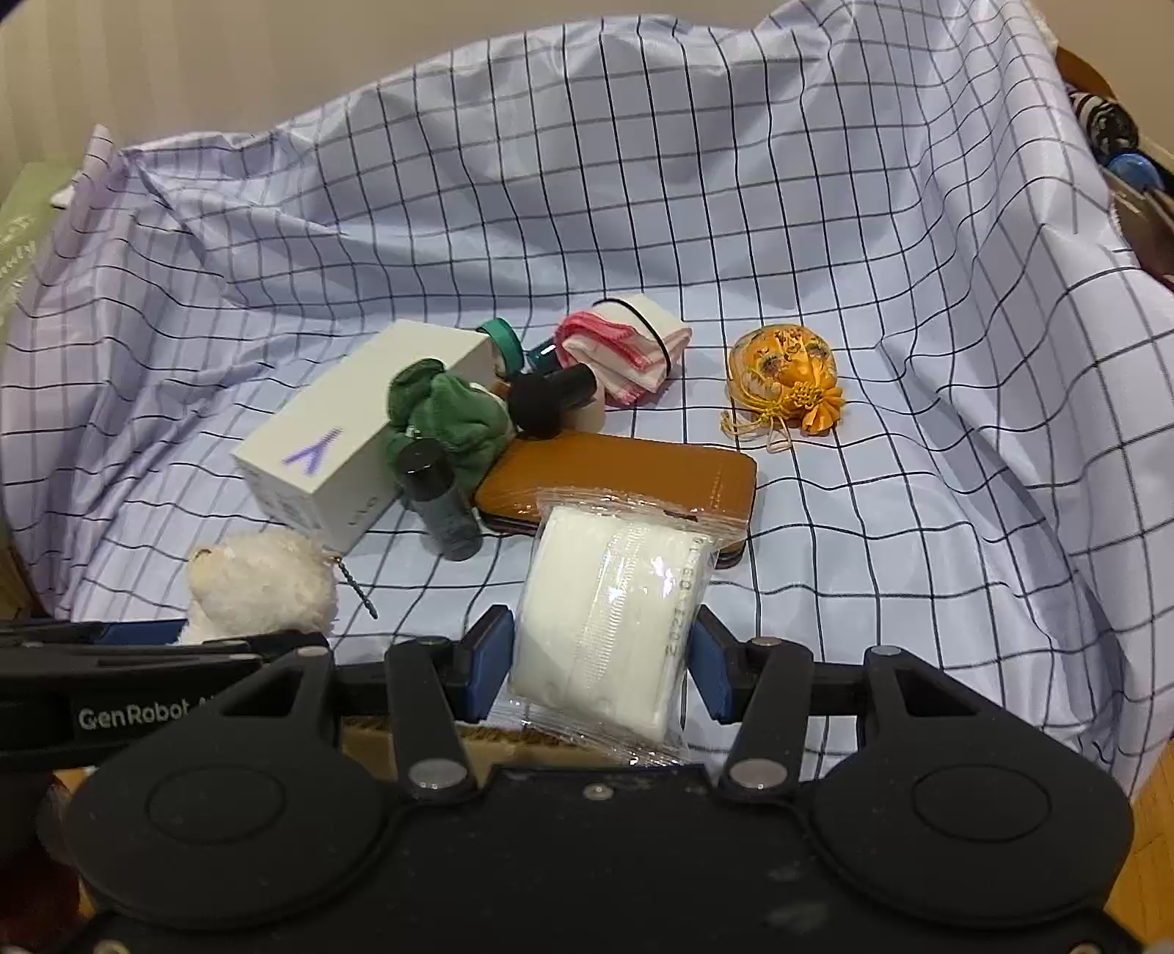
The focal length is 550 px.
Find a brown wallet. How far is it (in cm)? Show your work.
Location: (690, 478)
Edges: (481, 483), (755, 480)
Apparent span = √((755 − 481)² + (483 − 480)²) = 274 px
Real span ≈ 15.7 cm
Distance = focal length × real span / apparent span = 550 × 15.7 / 274 = 31.5 cm
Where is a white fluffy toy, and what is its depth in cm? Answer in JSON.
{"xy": [271, 581], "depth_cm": 15.3}
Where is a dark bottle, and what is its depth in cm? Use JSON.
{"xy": [425, 475], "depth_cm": 26.0}
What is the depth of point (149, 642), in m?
0.15
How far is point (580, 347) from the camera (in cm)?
37.7
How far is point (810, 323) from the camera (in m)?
0.44
